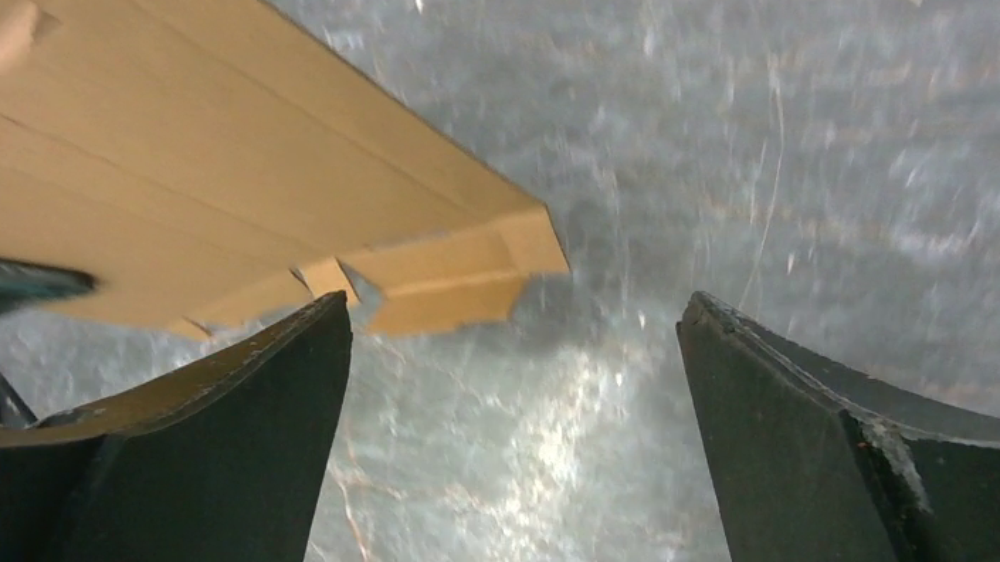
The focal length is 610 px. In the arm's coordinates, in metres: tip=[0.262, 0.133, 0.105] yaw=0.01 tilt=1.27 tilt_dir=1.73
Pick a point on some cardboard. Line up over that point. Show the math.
Cardboard: pixel (166, 152)
Going straight down, the gripper lands at: (629, 359)
Offset right in the picture ~ -0.095 m
Offset up in the picture ~ 0.047 m
Picture right, in the arm's axes = (cos(yaw), sin(yaw)) = (cos(0.01), sin(0.01)) = (1.000, 0.010)
Picture up, in the arm's axes = (-sin(yaw), cos(yaw)) = (-0.010, 1.000)
Move = offset right * picture right + offset up * picture up = -0.095 * (1.000, 0.010) + 0.047 * (-0.010, 1.000) = (-0.095, 0.046) m
Target = tip + move = (0.262, 0.133) + (-0.095, 0.046) = (0.167, 0.179) m
Length of the move = sqrt((-0.095)**2 + 0.046**2) = 0.106 m
Already lined up (within 0.02 m)? 0.106 >= 0.02, so no
